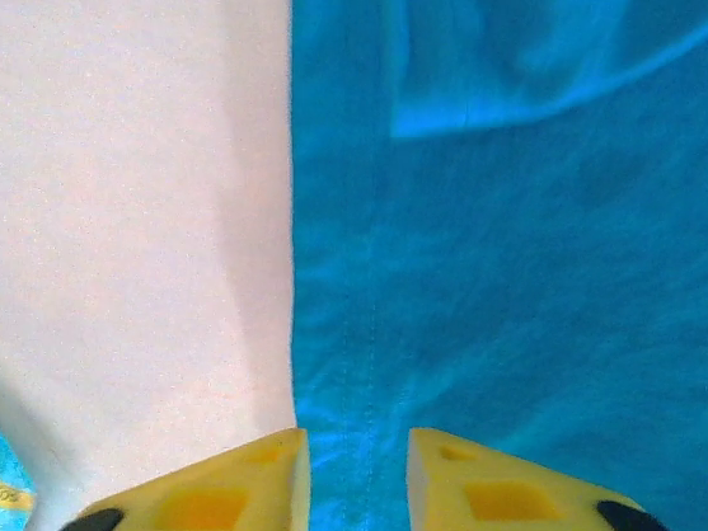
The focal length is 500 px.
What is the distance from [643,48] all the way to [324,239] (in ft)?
0.23

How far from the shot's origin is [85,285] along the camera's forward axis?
15.4 centimetres

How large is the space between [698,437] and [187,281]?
0.405 feet

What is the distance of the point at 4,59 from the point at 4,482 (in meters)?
0.14

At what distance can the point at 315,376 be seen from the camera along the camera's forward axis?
128 mm

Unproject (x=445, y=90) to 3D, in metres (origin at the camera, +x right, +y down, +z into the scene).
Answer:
(0.018, -0.034, 0.097)

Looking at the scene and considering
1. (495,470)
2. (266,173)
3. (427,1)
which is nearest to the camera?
(495,470)

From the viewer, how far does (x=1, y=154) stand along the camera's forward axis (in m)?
0.15

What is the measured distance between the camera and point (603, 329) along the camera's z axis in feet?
0.32

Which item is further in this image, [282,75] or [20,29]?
[20,29]

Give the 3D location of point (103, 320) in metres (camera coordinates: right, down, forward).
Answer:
(-0.079, 0.017, 0.155)

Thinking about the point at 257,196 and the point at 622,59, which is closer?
the point at 622,59

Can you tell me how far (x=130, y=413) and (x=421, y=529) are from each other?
0.12 metres

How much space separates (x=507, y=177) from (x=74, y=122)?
0.387 ft

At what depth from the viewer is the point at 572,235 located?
0.10m

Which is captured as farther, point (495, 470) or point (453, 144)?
point (453, 144)

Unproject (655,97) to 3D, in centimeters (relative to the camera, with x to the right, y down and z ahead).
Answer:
(5.1, -2.8, 8.4)

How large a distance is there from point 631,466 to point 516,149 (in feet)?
0.23

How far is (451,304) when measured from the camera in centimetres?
10.9

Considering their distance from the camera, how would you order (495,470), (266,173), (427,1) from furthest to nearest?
1. (266,173)
2. (427,1)
3. (495,470)

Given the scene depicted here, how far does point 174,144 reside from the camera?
12.7 cm

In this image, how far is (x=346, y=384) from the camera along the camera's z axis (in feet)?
0.41

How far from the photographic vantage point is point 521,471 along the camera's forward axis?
0.237 ft
